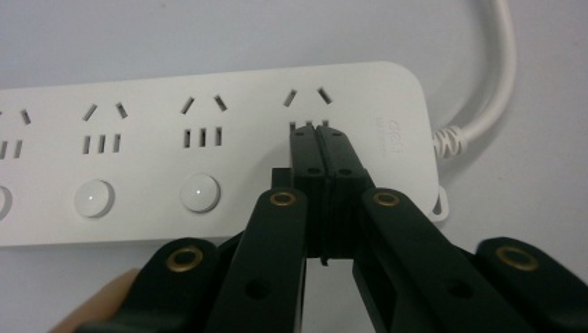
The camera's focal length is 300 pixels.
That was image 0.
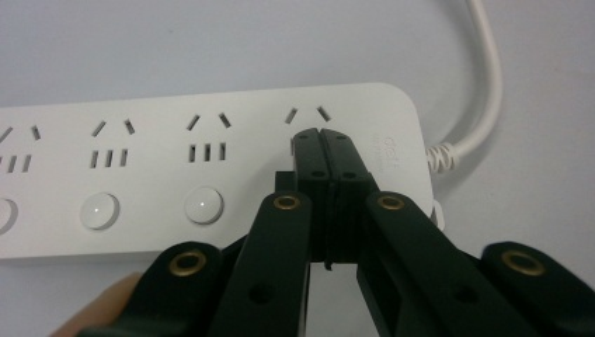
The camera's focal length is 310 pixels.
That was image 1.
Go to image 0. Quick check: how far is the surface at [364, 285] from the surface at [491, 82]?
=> approximately 5.2 in
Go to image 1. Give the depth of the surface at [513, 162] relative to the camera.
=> approximately 6.0 in
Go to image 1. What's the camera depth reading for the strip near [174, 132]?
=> approximately 5.2 in
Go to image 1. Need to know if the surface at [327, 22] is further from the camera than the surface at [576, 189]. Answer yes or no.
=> yes
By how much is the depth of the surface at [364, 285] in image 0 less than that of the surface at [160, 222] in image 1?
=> 1.6 in
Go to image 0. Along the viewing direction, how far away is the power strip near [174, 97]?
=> approximately 5.1 in
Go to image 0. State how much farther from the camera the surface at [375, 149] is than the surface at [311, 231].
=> approximately 1.2 in
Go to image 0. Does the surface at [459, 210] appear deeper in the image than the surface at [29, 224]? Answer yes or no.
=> yes
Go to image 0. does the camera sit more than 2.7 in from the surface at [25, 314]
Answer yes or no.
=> yes
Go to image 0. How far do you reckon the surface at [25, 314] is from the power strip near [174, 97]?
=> approximately 4.8 in
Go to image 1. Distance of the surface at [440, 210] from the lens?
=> approximately 5.4 in
